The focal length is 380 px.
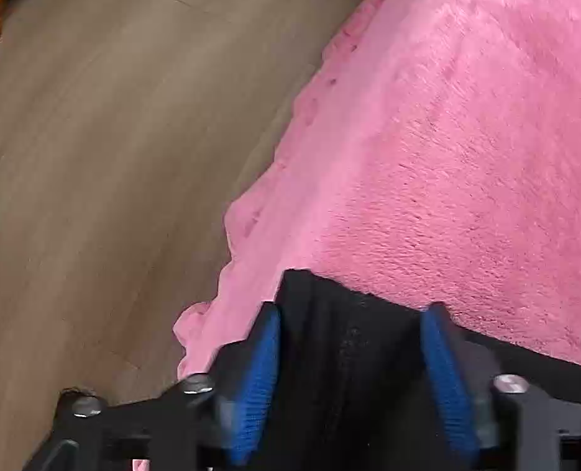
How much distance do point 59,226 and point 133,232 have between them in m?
0.132

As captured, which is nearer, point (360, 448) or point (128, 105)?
point (360, 448)

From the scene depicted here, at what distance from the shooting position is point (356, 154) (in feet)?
0.514

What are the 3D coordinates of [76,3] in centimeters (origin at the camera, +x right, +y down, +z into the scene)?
(-49.5, -48.2, 62.4)

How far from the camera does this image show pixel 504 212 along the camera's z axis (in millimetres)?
149

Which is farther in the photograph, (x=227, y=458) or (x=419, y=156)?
(x=419, y=156)

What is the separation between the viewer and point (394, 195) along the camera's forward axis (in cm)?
14.8

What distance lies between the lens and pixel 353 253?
0.140m

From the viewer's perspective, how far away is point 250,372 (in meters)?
0.092

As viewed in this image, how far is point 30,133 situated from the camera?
0.555 m

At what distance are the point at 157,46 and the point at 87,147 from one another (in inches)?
9.33

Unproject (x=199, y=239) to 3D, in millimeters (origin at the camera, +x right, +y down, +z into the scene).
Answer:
(-142, 7, 587)

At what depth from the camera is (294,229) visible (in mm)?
154

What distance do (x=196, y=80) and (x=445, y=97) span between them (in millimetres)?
581

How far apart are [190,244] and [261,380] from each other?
50.7cm

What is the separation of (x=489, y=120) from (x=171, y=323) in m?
0.514

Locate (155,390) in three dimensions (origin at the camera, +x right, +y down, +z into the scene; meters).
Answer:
(-0.212, 0.235, 0.523)

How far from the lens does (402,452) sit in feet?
0.375

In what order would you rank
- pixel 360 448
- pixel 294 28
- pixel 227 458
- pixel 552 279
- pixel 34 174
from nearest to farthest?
pixel 227 458 < pixel 360 448 < pixel 552 279 < pixel 34 174 < pixel 294 28

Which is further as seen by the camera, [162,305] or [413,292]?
[162,305]

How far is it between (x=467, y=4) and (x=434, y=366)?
0.212 metres

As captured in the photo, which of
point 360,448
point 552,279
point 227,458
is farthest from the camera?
point 552,279

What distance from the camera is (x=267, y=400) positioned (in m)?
0.103
